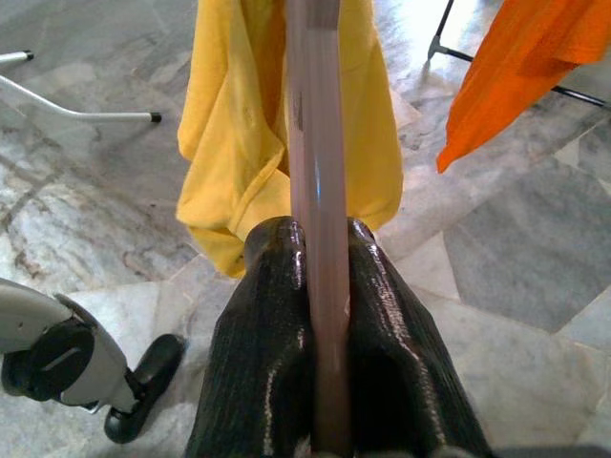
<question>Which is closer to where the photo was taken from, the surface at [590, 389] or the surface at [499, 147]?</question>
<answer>the surface at [590, 389]</answer>
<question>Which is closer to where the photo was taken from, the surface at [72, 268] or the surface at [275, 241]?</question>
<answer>the surface at [275, 241]</answer>
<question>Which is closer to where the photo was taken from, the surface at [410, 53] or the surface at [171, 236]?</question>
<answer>the surface at [171, 236]</answer>
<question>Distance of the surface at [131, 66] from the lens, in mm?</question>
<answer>approximately 1203 millimetres</answer>
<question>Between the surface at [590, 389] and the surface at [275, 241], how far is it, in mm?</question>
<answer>approximately 932 millimetres</answer>
